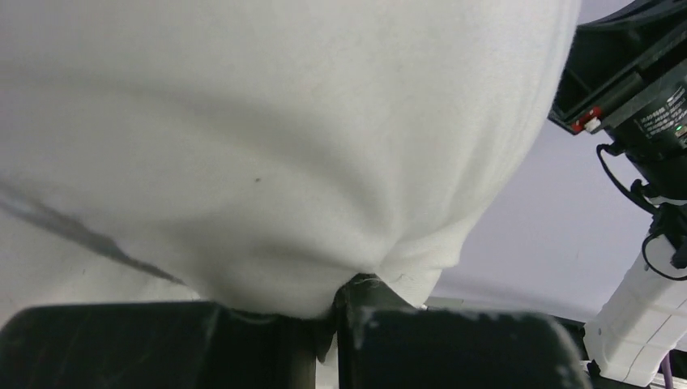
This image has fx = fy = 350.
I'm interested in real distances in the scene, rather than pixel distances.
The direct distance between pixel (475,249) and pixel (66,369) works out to 79.0cm.
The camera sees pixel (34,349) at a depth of 3.0cm.
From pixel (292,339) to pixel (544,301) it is 90.9cm.
